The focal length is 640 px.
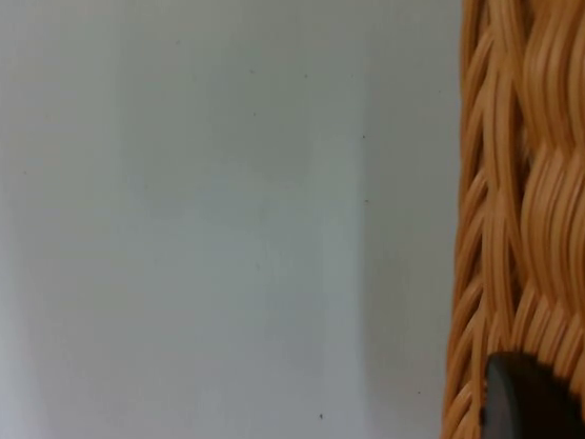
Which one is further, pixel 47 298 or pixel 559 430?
pixel 47 298

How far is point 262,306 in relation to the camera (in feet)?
0.79

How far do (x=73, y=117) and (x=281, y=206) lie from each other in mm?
78

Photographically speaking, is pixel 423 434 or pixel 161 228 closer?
pixel 161 228

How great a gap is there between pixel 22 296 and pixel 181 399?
0.223 feet

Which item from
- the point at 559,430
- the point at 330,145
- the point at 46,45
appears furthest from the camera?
the point at 330,145

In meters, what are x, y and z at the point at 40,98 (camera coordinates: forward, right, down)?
(0.195, -0.075, -0.036)

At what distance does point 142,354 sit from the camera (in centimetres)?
22.4

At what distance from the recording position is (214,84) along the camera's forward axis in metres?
0.22

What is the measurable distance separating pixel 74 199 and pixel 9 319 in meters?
0.04

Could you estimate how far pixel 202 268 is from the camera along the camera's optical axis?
22.9cm

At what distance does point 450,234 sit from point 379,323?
0.163 feet

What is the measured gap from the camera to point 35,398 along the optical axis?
0.687 ft

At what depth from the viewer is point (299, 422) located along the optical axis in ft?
0.86

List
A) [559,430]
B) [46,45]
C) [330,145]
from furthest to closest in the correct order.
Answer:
[330,145], [46,45], [559,430]

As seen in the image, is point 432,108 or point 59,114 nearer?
point 59,114

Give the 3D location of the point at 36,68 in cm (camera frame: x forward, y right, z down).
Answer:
(19.3, -7.6, -4.5)

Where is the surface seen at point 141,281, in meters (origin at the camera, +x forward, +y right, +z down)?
(0.219, -0.051, 0.021)

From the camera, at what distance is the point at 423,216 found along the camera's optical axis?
0.885ft

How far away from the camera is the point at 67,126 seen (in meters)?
0.20

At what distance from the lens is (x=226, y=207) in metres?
0.23

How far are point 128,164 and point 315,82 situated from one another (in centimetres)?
7.3

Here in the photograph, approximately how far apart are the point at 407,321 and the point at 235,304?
0.08 metres
